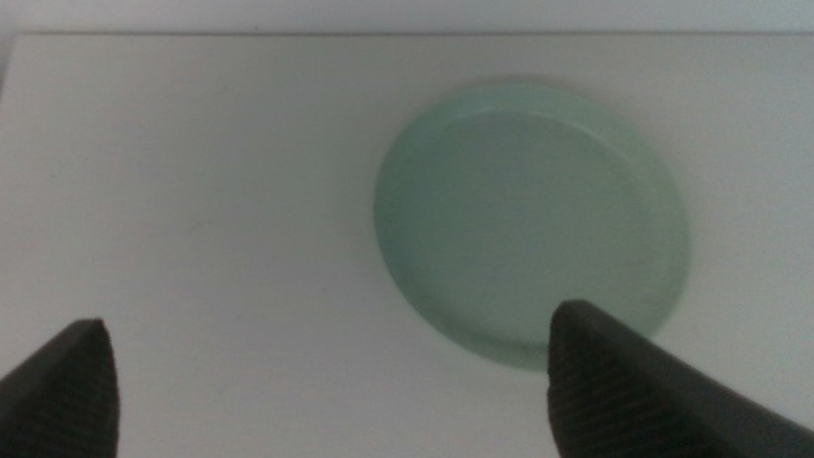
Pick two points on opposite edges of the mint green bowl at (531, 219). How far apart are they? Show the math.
True span ≈ 18.1 cm
Edge pixels: (387, 265), (670, 178)
Span in pixels = √((670 - 387)² + (265 - 178)²) = 296 px
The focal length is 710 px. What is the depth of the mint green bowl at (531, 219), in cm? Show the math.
Depth = focal length × true span / span in pixels = 710 × 18.1 / 296 = 43.4 cm
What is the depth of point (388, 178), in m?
0.441
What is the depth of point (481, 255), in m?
0.424
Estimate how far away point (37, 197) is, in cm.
45.2
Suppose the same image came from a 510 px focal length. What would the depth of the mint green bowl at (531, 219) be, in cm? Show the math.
Depth = focal length × true span / span in pixels = 510 × 18.1 / 296 = 31.2 cm
